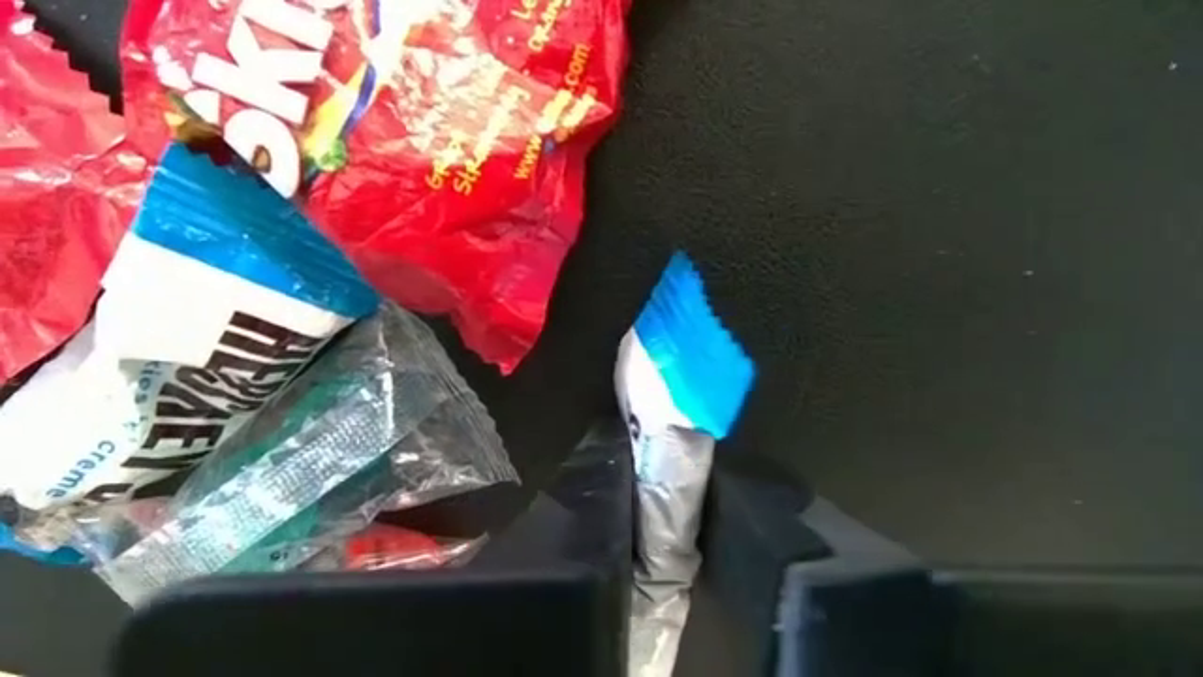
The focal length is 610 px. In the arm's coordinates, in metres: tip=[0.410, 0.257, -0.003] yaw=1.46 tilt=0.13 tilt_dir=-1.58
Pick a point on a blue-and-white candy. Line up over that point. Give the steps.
Blue-and-white candy: at (670, 442)
Where the gripper would land: (672, 441)
Error right in the image ≈ 0.000 m
Error up in the image ≈ 0.013 m
Image right, in the arm's axes = (cos(yaw), sin(yaw)) = (cos(1.46), sin(1.46)) = (0.111, 0.994)
Image up, in the arm's axes = (-sin(yaw), cos(yaw)) = (-0.994, 0.111)
Move = error right × image right + error up × image up = 0.000 × (0.111, 0.994) + 0.013 × (-0.994, 0.111) = (-0.013, 0.001) m
Target = tip + move = (0.410, 0.257) + (-0.013, 0.001) = (0.397, 0.258) m
Distance to move = √((-0.013)² + 0.001²) = 0.013 m
Lined up before the move (within 0.02 m)? 0.013 < 0.02, so yes
